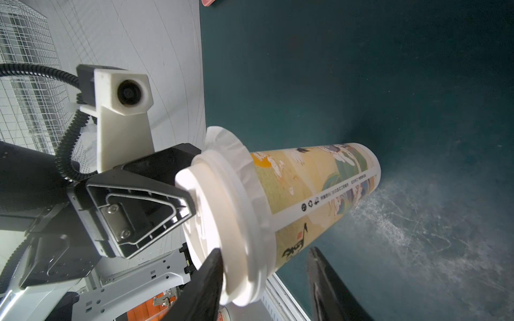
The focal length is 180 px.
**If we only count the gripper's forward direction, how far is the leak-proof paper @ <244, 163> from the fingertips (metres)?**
approx. 0.025 m

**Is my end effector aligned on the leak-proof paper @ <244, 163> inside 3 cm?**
no

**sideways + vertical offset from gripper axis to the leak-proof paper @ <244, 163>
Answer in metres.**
left by 0.009 m / up by 0.041 m

